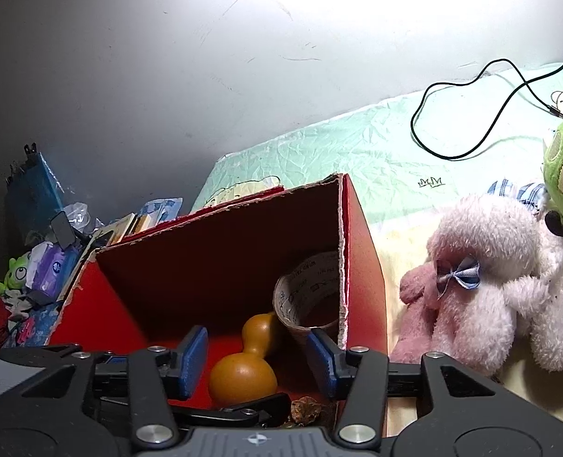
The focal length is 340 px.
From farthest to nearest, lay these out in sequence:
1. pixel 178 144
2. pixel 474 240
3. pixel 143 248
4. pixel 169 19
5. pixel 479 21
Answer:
pixel 178 144 > pixel 169 19 > pixel 479 21 > pixel 143 248 > pixel 474 240

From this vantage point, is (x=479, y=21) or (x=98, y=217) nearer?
(x=479, y=21)

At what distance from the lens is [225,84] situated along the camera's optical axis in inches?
22.23

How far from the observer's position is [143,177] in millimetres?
712

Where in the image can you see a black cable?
[487,101]

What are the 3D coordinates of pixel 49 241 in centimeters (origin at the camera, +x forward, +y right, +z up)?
(68.2, -54.3, -2.3)

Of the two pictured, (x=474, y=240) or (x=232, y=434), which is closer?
(x=232, y=434)

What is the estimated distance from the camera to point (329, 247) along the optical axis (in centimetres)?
27.8

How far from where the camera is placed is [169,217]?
63.7 cm

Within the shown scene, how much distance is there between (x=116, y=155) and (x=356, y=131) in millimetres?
500

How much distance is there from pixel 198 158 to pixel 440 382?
65.7 centimetres

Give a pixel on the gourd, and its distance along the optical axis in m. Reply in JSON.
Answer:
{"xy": [245, 373], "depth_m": 0.225}

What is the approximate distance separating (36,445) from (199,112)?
0.628 metres

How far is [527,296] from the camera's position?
0.472 ft

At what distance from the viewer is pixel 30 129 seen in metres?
0.650

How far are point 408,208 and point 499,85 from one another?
30.9 cm

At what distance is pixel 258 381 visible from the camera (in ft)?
0.733

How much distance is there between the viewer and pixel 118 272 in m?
0.330

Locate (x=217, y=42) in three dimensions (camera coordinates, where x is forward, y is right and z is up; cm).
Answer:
(51.3, -10.1, 31.3)
